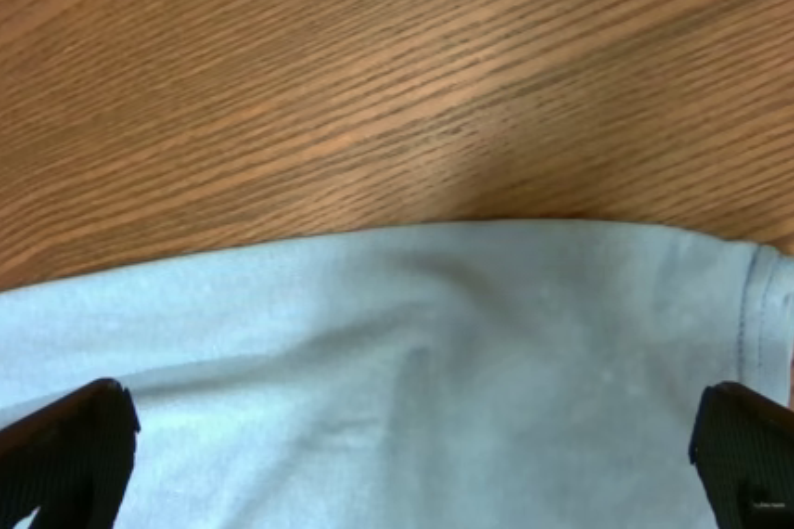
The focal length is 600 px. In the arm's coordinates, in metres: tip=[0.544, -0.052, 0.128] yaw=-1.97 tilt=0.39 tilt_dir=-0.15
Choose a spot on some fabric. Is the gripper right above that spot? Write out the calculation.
Fabric: at (446, 374)
Spot straight below the gripper: (450, 268)
Offset right in the picture ≈ -0.002 m
Offset up in the picture ≈ -0.040 m
Picture right, in the arm's axes = (cos(yaw), sin(yaw)) = (cos(-1.97), sin(-1.97)) = (-0.389, -0.921)
Picture up, in the arm's axes = (-sin(yaw), cos(yaw)) = (0.921, -0.389)
Move = offset right * picture right + offset up * picture up = -0.002 * (-0.389, -0.921) + (-0.040) * (0.921, -0.389) = (-0.036, 0.017) m
New position = tip + move = (0.544, -0.052) + (-0.036, 0.017) = (0.508, -0.035) m
Distance to move = sqrt((-0.036)^2 + 0.017^2) = 0.040 m
Lined up (within 0.02 m)? 0.040 >= 0.02, so no
